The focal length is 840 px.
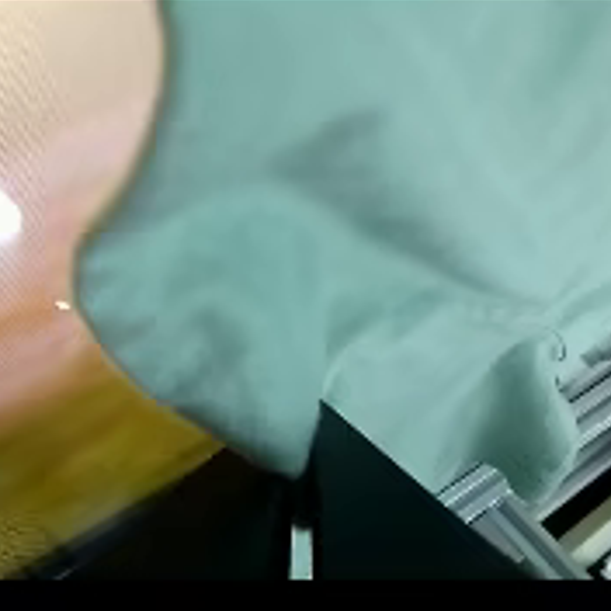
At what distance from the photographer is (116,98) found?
148mm

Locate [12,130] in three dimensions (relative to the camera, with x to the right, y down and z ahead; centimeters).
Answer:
(-4.9, -3.0, 14.0)

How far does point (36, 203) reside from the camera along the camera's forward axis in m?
0.153

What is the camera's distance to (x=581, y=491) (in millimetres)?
650

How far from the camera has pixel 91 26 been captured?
13.5cm

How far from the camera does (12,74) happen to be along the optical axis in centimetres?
13.2

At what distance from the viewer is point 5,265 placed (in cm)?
15.9

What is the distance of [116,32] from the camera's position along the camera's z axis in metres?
0.138

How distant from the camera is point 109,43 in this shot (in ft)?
0.457

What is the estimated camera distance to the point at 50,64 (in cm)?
13.5
